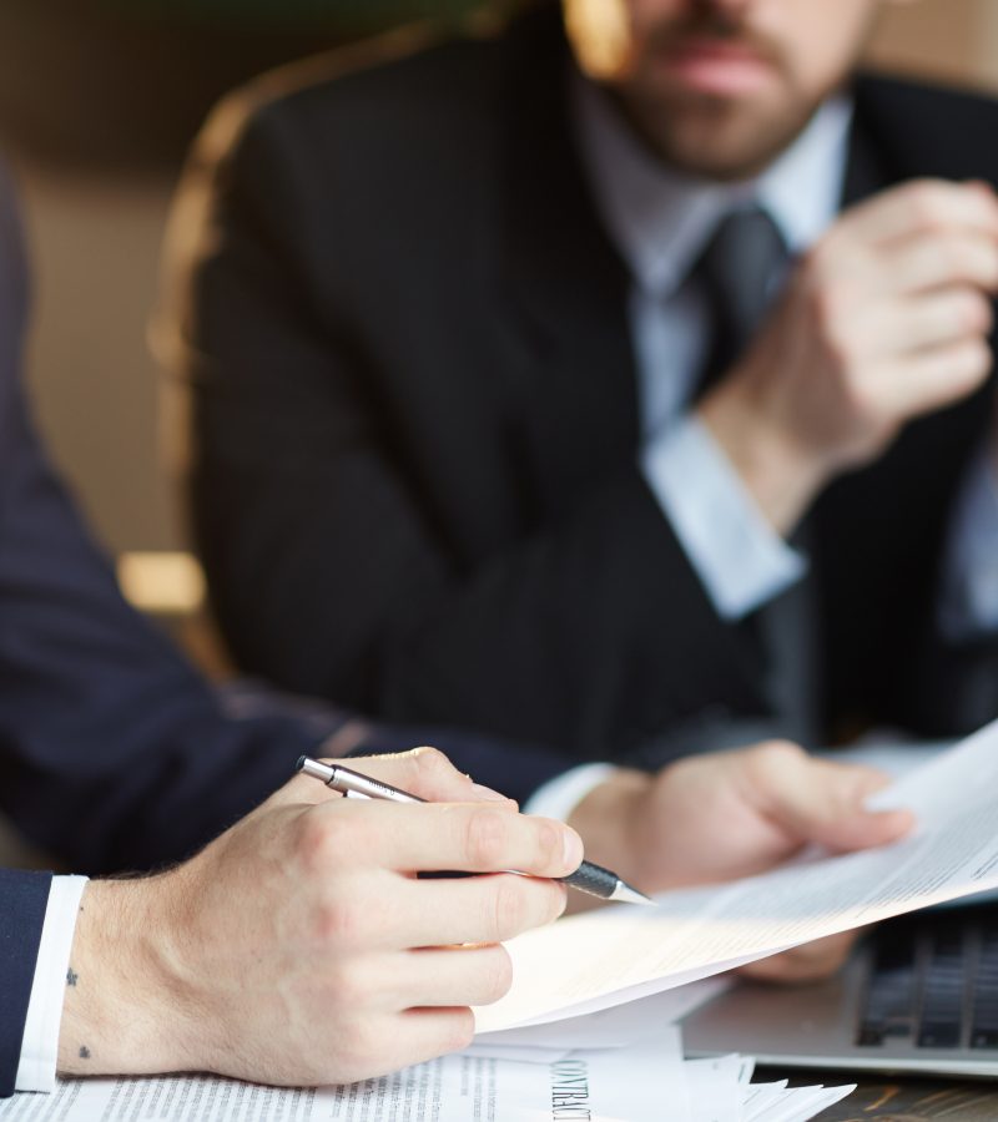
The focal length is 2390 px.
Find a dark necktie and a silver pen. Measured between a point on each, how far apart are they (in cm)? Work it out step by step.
Dark necktie: at (735, 326), depth ≈ 150.7 cm
Silver pen: at (386, 791), depth ≈ 87.1 cm
Difference across the image ≈ 30.1 cm
Depth difference = 150.7 − 87.1 = 63.6 cm
Straight-line distance = √(difference across the image² + depth difference²) = √(30.1² + 63.6²) = 70.4 cm
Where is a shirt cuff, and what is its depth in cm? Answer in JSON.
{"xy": [49, 986], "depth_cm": 88.1}
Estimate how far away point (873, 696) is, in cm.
161.9
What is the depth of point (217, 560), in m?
1.516
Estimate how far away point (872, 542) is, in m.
1.576
